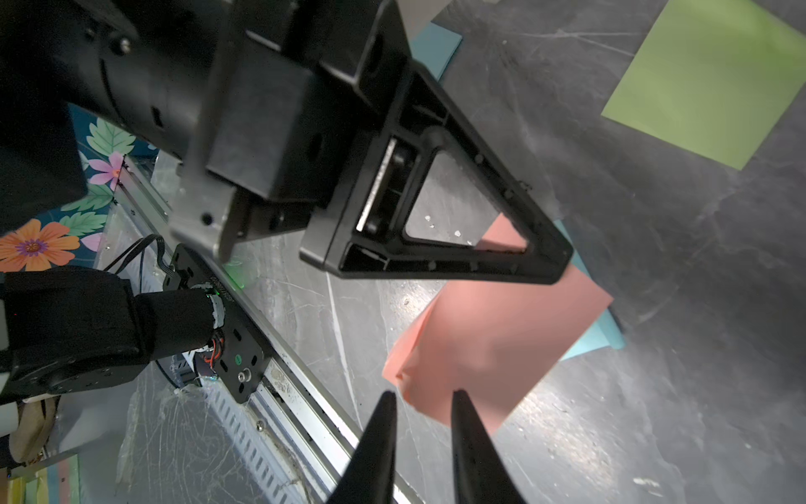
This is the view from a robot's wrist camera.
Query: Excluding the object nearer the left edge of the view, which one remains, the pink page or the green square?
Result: the green square
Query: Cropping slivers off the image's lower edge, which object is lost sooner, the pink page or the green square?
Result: the pink page
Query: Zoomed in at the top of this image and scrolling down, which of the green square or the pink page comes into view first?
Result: the green square
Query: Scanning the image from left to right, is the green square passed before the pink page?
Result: no
